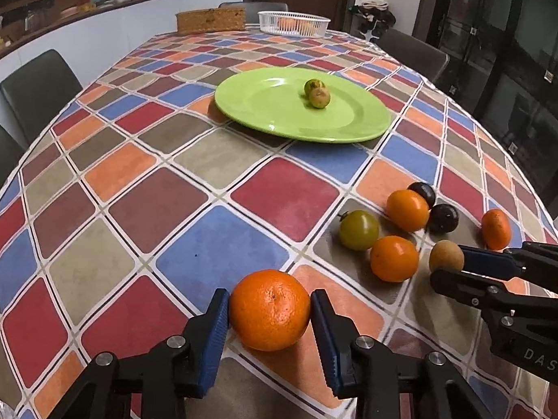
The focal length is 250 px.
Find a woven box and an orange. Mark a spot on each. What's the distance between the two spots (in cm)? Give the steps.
Woven box: pixel (211, 20), depth ≈ 63.6 cm
Orange: pixel (270, 309), depth ≈ 9.9 cm
Gap in the image plane ≈ 81.6 cm
Depth gap = 63.6 - 9.9 = 53.7 cm
Distance = sqrt(gap in the image plane^2 + depth gap^2) = sqrt(81.6^2 + 53.7^2) = 97.7 cm
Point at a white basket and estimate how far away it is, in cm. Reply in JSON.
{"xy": [293, 22], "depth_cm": 60.1}
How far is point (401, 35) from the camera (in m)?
0.589
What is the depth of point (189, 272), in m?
0.153
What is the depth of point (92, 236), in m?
0.163
